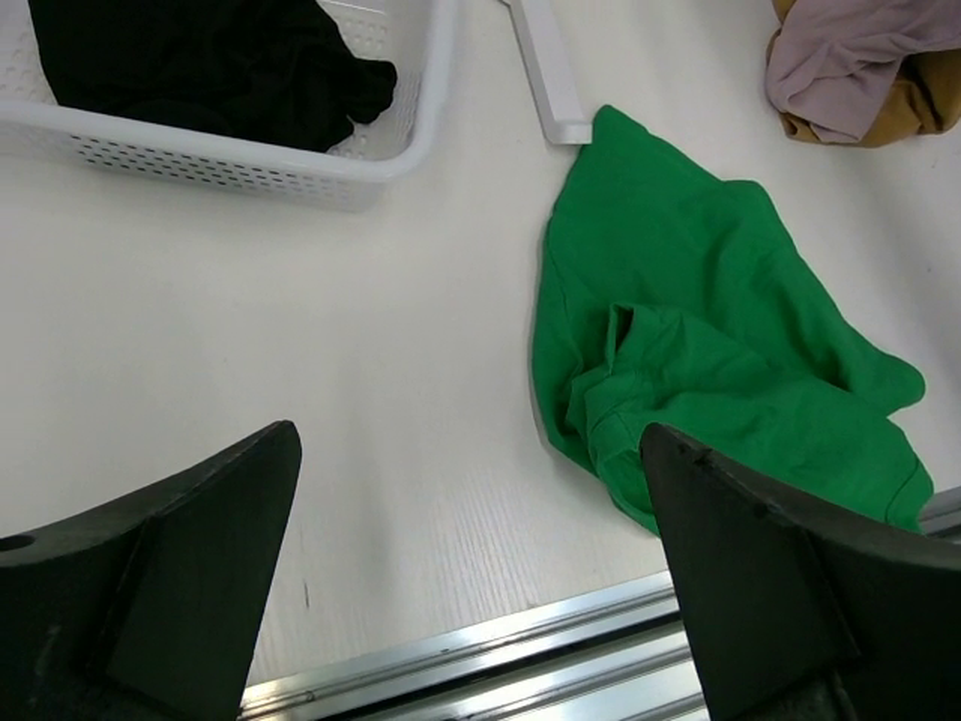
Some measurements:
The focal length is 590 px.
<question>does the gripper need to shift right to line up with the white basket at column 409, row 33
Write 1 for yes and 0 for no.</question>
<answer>0</answer>
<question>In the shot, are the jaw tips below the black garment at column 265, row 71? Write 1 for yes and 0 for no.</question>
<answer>1.</answer>
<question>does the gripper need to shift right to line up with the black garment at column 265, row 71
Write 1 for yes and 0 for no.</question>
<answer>0</answer>
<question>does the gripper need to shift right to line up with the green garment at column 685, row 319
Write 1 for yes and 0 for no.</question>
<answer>1</answer>
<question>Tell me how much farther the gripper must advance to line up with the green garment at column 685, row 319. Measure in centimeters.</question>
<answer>21.7 cm ahead.</answer>
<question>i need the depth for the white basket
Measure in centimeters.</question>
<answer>Maybe 43.6 cm.</answer>
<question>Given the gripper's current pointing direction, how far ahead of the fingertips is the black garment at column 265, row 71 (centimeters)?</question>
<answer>The black garment at column 265, row 71 is 31.7 cm ahead.</answer>
